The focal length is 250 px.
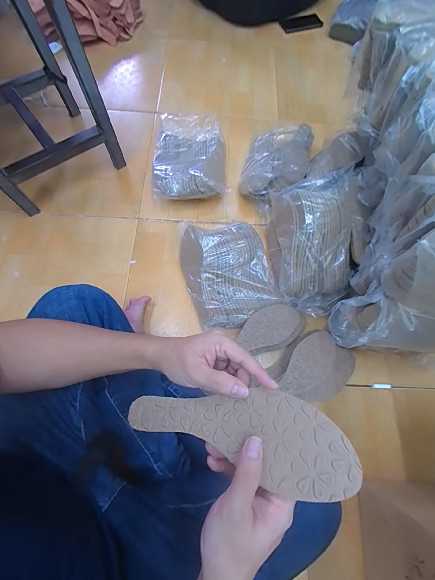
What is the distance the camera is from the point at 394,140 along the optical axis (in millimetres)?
395

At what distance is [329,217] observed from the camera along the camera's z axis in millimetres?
517

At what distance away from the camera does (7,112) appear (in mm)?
709

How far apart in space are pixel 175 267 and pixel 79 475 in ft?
1.402

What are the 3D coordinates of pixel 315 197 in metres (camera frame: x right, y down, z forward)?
(0.207, -0.196, 0.534)

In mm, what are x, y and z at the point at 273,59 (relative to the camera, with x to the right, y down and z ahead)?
(202, -836, 920)

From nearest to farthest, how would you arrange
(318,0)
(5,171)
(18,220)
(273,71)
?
(5,171) < (18,220) < (273,71) < (318,0)

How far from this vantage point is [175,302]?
605 mm

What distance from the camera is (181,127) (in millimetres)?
738

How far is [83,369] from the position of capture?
303 mm

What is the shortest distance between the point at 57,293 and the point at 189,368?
0.255m

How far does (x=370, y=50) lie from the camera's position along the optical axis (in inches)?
18.51

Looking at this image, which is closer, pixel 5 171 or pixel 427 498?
pixel 427 498

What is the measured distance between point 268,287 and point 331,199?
0.741 feet

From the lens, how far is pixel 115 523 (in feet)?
1.043

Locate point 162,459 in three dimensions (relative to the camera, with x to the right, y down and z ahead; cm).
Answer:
(-8.8, 27.1, 40.5)

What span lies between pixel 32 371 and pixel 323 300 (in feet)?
1.692

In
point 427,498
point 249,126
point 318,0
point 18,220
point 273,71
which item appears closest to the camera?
point 427,498

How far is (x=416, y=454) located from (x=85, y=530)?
600 millimetres

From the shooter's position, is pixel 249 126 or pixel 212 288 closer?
pixel 212 288

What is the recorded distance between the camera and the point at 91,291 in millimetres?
404

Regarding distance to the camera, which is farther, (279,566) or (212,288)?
(212,288)

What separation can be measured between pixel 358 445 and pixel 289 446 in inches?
16.03
